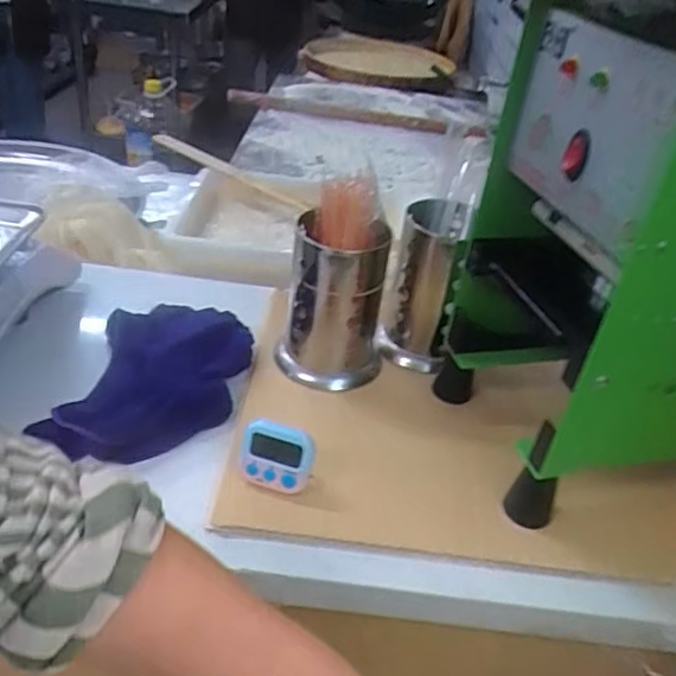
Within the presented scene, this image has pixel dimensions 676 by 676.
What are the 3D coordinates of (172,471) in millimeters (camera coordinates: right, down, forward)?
(-153, 123, 618)

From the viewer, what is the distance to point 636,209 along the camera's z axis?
45.6 centimetres

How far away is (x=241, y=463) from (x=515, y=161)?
36.6cm

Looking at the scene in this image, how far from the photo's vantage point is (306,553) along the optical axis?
0.56 m

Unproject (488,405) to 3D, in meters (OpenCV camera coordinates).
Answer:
(0.168, 0.075, 0.750)

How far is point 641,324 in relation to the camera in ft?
1.62

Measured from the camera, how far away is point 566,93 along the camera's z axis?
1.703 feet

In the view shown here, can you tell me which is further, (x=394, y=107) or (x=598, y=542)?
(x=394, y=107)

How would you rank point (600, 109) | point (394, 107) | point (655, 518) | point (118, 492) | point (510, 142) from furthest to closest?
point (394, 107) → point (655, 518) → point (510, 142) → point (600, 109) → point (118, 492)

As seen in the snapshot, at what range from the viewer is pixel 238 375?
0.72m

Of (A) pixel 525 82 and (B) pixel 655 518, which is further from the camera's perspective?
(B) pixel 655 518

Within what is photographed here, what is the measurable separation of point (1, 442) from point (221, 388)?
1.181 feet

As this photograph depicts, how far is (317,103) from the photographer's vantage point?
2.11m

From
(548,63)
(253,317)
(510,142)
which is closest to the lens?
(548,63)

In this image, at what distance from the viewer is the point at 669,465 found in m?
0.69

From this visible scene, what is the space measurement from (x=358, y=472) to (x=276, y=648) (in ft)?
1.10

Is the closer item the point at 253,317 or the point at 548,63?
the point at 548,63

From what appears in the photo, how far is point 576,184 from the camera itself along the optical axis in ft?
1.70

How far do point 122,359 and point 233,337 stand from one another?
11.8cm

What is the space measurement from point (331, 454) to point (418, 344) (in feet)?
0.70

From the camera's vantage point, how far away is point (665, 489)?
680 mm

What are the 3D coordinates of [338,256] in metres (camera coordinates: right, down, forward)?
(0.001, -0.079, 0.652)

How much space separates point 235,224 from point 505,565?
2.503 ft
